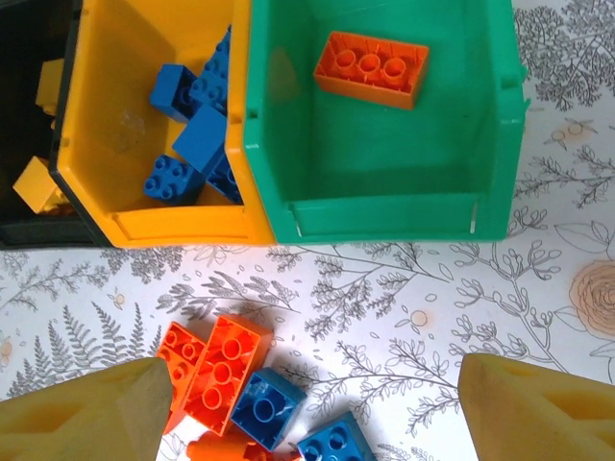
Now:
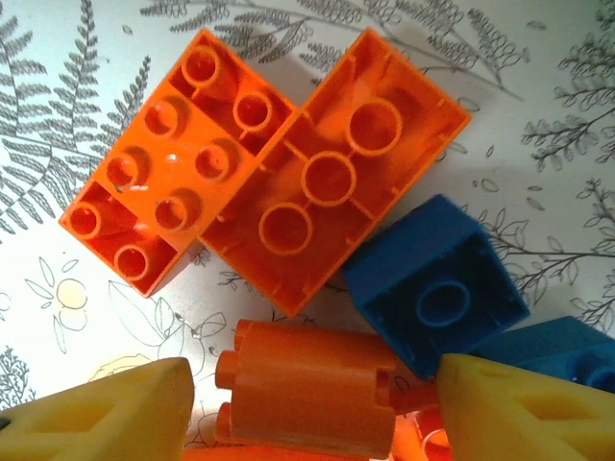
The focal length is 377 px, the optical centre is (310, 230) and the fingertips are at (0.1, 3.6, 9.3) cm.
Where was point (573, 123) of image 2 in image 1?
[323, 318]
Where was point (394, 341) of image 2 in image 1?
[251, 433]
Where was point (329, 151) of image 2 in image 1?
[220, 361]
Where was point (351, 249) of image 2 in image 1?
[234, 399]
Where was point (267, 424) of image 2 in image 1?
out of view
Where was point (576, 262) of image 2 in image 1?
[344, 382]
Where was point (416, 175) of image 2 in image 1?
[246, 361]
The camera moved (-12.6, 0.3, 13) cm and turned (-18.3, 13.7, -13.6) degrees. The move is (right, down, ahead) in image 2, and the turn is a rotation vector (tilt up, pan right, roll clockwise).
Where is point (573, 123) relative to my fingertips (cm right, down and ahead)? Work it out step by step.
Match in image 1: (323, 318)
Lens distortion: small
With the camera's turn undone = (323, 318) rotated by (18.3, -13.7, 13.6) degrees = (226, 187)
Parallax in x = 226 − 573 = -347 px
Pixels from centre = 226 − 310 = -84 px
Depth = (focal length × move right − pixels from centre × move ahead) / parallax = (377 × (-12.6) − (-84) × 13) / (-347) = (-4750.2 − (-1092)) / (-347) = -3658.2 / (-347) = 10.5 cm
Right of the camera = (x − centre x) × depth / focal length = (573 − 310) × 10.5 / 377 = 7.3 cm
Down from the camera = (y − centre y) × depth / focal length = (123 − 230) × 10.5 / 377 = -3.0 cm
Offset = (right, down, depth) − fingertips = (7.3, -3.0, 10.5) − (0.1, 3.6, 9.3) = (7.2, -6.6, 1.2) cm
Between the fingers? no
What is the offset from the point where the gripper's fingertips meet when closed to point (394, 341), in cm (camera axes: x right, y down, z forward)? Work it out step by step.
Match in image 1: (251, 433)
Lens distortion: small
With the camera's turn undone = (251, 433) rotated by (18.3, -13.7, 13.6) degrees = (133, 278)
Parallax in x = 133 − 394 = -261 px
Pixels from centre = 133 − 310 = -177 px
Depth = (focal length × move right − pixels from centre × move ahead) / parallax = (377 × (-12.6) − (-177) × 13) / (-261) = (-4750.2 − (-2301)) / (-261) = -2449.2 / (-261) = 9.4 cm
Right of the camera = (x − centre x) × depth / focal length = (394 − 310) × 9.4 / 377 = 2.1 cm
Down from the camera = (y − centre y) × depth / focal length = (341 − 230) × 9.4 / 377 = 2.8 cm
Offset = (right, down, depth) − fingertips = (2.1, 2.8, 9.4) − (0.1, 3.6, 9.3) = (2.0, -0.8, 0.1) cm
Between the fingers? maybe
